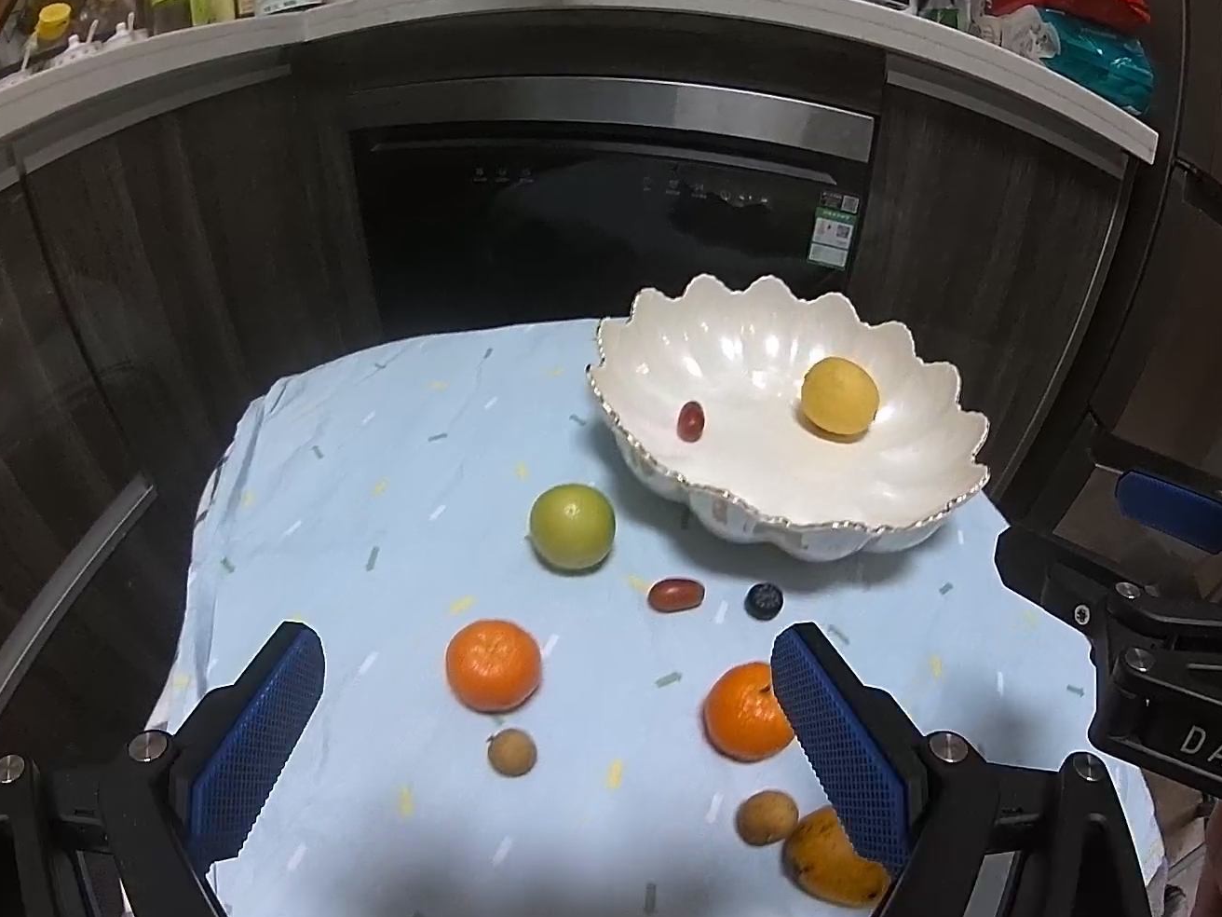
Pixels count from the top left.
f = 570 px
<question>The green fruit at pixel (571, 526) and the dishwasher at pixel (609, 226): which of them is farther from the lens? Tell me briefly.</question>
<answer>The dishwasher is more distant.</answer>
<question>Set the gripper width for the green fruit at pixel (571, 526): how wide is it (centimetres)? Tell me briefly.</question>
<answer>Around 4.8 centimetres, I'd say.</answer>
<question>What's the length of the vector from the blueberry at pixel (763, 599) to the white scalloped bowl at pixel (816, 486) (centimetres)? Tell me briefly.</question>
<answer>It comes to 11.0 centimetres.</answer>
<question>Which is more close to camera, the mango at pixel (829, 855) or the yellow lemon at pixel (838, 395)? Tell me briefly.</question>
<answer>It looks like the mango is nearer.</answer>
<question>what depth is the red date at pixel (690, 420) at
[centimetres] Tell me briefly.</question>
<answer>I'd estimate 39.0 centimetres.</answer>
